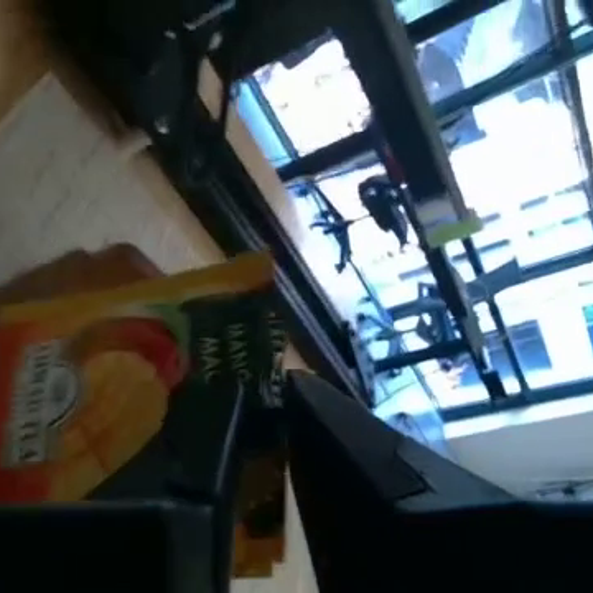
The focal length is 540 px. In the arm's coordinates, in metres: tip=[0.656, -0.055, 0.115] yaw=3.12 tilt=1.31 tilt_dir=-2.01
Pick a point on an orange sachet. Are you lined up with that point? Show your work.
Orange sachet: pixel (101, 387)
Spot straight below the gripper: (269, 390)
Gap right in the image ≈ -0.011 m
Gap up in the image ≈ 0.008 m
Image right, in the arm's axes = (cos(yaw), sin(yaw)) = (cos(3.12), sin(3.12)) = (-1.000, 0.022)
Image up, in the arm's axes = (-sin(yaw), cos(yaw)) = (-0.022, -1.000)
Move = gap right × image right + gap up × image up = -0.011 × (-1.000, 0.022) + 0.008 × (-0.022, -1.000) = (0.011, -0.008) m
Goal = tip + move = (0.656, -0.055) + (0.011, -0.008) = (0.667, -0.063) m
Distance to move = √(0.011² + (-0.008)²) = 0.014 m
Lined up (within 0.02 m)? 0.014 < 0.02, so yes
